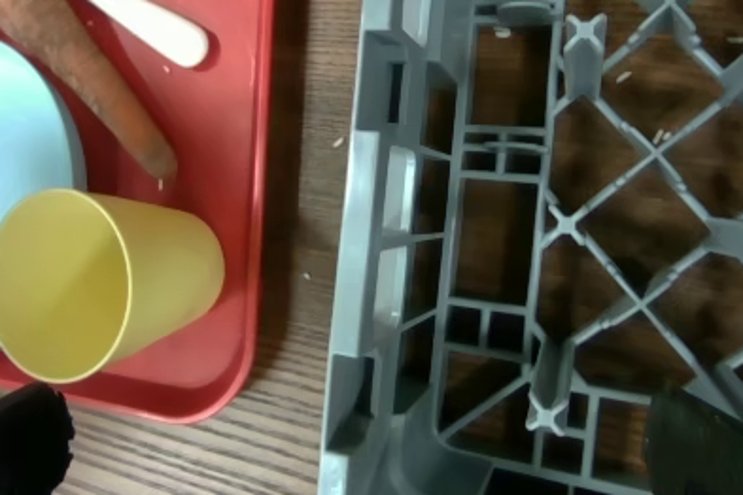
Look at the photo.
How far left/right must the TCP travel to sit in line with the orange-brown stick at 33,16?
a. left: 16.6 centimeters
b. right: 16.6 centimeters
a
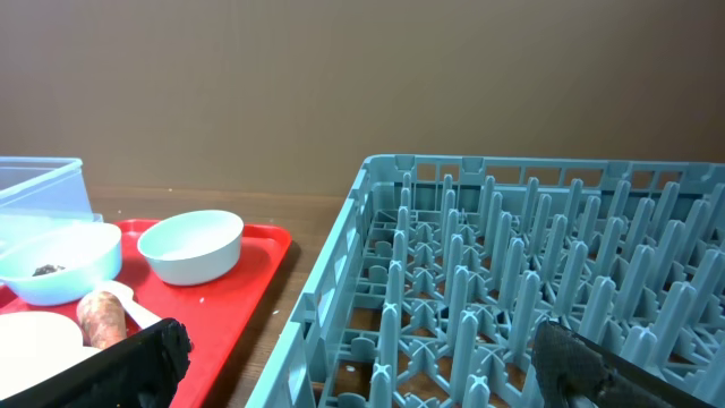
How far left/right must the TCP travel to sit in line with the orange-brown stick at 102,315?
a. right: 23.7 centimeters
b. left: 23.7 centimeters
b
